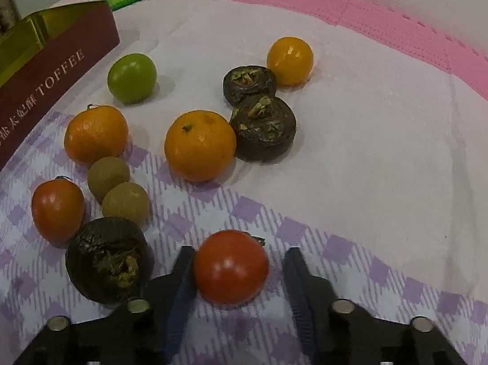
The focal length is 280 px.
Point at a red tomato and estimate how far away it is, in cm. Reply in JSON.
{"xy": [231, 262], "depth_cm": 10.3}
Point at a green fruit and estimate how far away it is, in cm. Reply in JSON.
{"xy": [132, 75], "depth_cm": 17.0}
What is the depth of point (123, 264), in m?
0.100
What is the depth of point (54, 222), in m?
0.116
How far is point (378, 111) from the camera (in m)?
0.186
